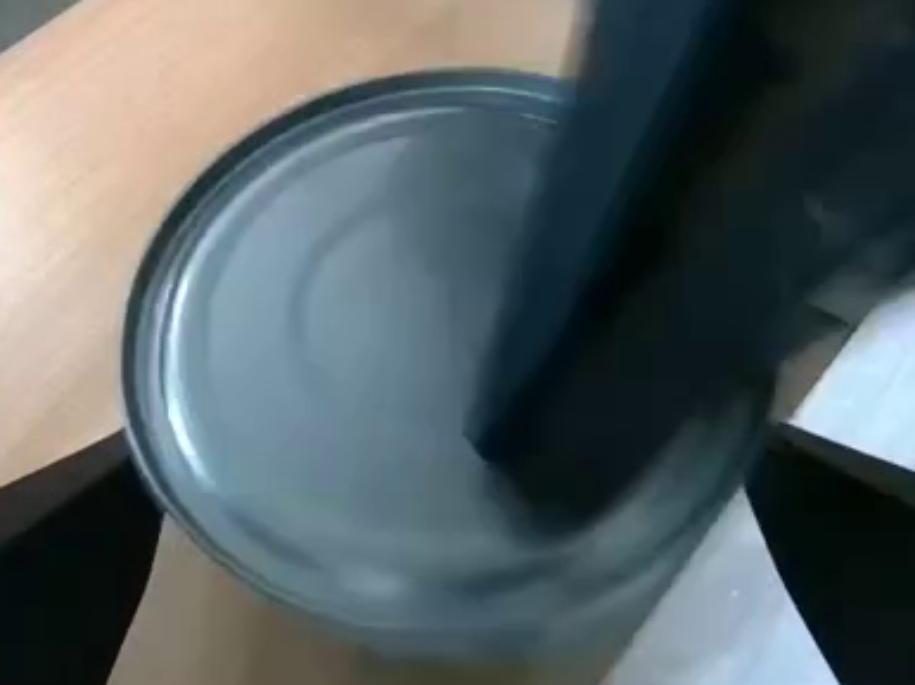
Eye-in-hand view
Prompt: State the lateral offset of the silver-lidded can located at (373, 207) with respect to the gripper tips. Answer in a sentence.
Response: The TCP must translate sideways to align with the silver-lidded can located at (373, 207), by 0.013 metres to the left.

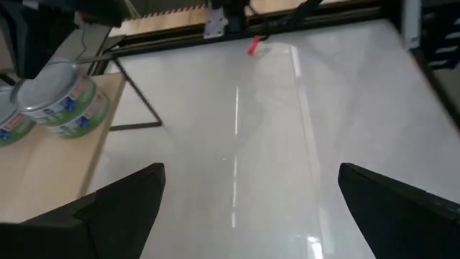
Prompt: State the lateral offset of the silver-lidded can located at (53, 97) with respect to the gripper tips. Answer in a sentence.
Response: The TCP must translate sideways to align with the silver-lidded can located at (53, 97), by 0.213 metres to the left.

